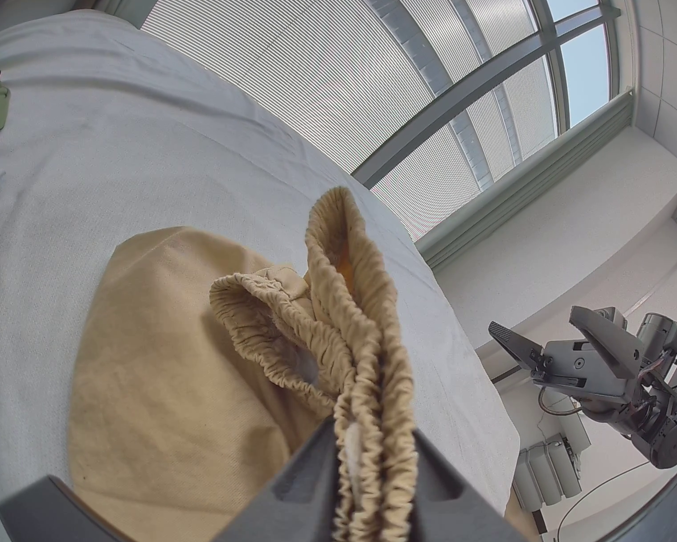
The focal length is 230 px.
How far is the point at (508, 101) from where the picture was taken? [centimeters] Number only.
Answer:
103.5
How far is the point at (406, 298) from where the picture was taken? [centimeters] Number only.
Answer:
58.2
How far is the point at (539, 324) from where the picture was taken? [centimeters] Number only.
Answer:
170.9
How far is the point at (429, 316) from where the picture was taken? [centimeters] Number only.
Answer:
64.4
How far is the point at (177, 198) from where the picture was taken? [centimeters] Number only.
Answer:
23.6
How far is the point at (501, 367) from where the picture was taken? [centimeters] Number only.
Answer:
181.3
